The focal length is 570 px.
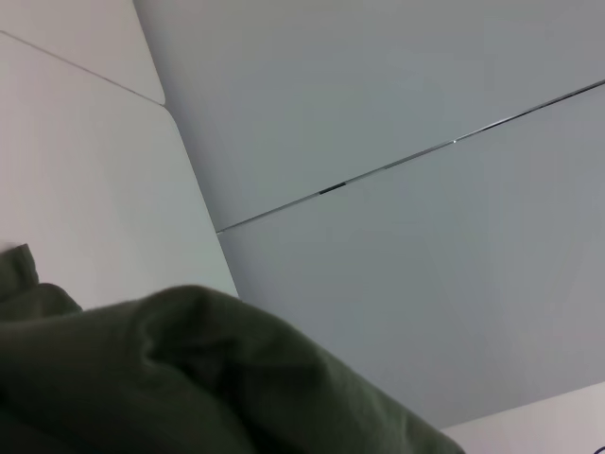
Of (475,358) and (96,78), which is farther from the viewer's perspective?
(475,358)

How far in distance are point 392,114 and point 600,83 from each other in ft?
0.896

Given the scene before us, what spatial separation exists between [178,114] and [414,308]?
1.515ft

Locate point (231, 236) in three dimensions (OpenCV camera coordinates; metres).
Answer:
(-0.100, 0.009, 0.885)

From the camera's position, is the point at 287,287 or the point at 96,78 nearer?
the point at 96,78

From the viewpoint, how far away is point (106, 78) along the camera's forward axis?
0.692m

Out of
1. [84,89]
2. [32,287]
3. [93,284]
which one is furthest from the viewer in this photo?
[84,89]

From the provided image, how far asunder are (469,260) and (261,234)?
12.03 inches

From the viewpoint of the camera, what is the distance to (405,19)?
817 millimetres

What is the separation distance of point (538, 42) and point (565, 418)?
0.621 meters

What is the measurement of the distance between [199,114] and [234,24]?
0.145m

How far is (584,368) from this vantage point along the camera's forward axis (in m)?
0.793

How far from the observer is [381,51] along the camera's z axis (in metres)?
0.826

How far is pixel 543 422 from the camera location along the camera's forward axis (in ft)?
3.251

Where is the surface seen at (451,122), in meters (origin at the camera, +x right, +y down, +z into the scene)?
(0.217, -0.152, 0.811)

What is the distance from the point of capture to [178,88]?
0.892 meters

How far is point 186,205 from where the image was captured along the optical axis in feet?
2.585

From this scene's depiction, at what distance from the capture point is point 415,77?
0.818m

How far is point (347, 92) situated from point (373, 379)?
0.423m

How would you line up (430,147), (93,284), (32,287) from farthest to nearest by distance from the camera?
(430,147) → (93,284) → (32,287)

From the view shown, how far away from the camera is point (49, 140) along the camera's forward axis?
0.525 metres

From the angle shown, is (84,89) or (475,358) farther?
(475,358)

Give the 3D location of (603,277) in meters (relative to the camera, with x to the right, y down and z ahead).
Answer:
(0.413, 0.063, 0.782)
